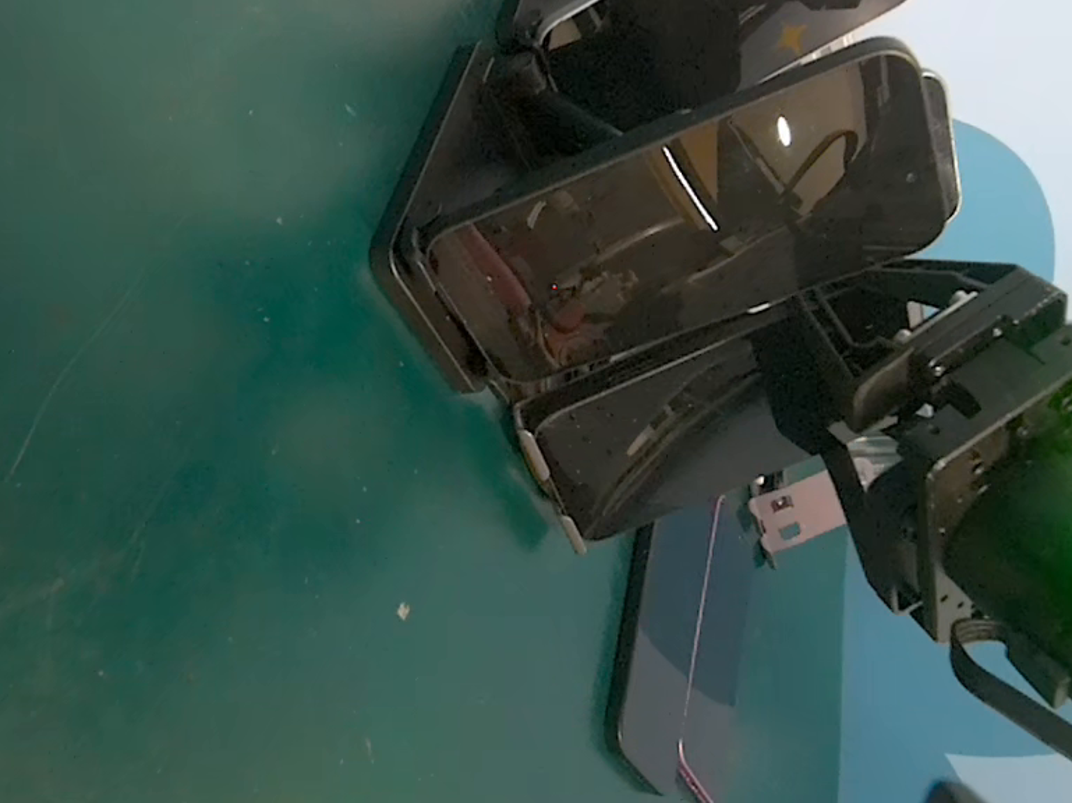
1. How far does the camera sit from the phone seen at 781,188 (millimetres)? Leave out the unit.
262
2. From end to end, how long is the phone seen at 781,188 (millimetres)? Leave out the unit.
148
